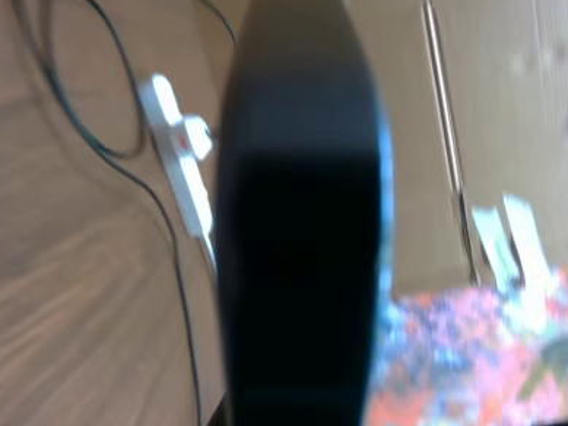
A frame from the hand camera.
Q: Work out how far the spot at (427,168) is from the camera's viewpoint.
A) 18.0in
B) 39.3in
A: B) 39.3in
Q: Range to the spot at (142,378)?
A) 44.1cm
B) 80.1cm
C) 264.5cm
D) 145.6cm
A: A) 44.1cm
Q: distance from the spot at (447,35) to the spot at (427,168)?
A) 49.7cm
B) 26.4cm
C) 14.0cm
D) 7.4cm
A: B) 26.4cm
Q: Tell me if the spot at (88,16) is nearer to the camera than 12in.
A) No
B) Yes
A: A) No
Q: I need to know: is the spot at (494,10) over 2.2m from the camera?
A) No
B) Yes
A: A) No
